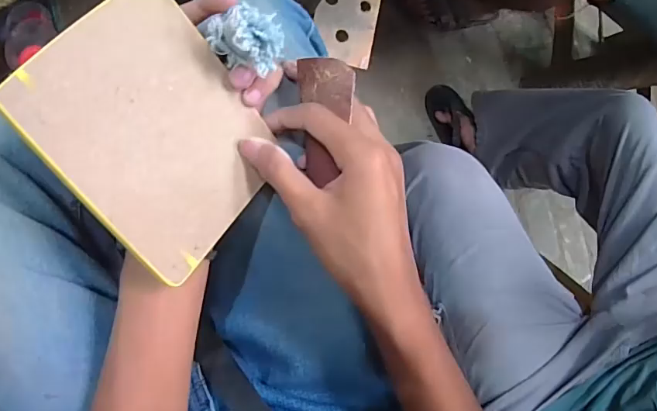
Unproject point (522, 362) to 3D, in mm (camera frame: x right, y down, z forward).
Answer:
(210, 153, 455)

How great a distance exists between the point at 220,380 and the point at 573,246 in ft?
3.769

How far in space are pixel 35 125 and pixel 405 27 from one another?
0.939 metres

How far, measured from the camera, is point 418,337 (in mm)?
261

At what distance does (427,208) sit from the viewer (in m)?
0.494

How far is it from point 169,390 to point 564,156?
26.38 inches

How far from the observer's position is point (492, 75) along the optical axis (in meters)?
1.095

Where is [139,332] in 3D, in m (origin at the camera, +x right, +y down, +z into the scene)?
(-0.108, 0.071, 0.251)

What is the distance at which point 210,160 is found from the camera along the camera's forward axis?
25.6 centimetres

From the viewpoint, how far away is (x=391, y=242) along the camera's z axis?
252mm

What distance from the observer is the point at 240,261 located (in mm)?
339

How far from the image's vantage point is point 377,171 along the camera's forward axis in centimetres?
25.1

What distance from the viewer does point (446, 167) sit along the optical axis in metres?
0.491

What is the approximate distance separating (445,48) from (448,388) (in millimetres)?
933

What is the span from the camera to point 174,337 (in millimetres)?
267

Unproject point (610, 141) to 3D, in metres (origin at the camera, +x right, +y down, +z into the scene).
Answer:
(0.398, -0.107, 0.586)
